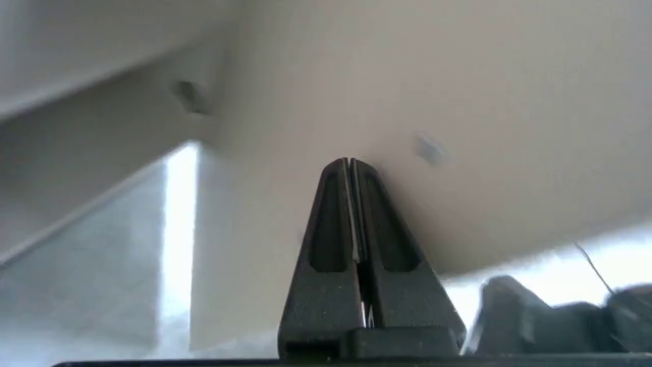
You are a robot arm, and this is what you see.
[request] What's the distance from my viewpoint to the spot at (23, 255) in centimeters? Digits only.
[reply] 55
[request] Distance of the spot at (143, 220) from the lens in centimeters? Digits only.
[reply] 67
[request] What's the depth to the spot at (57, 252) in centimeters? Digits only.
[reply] 57
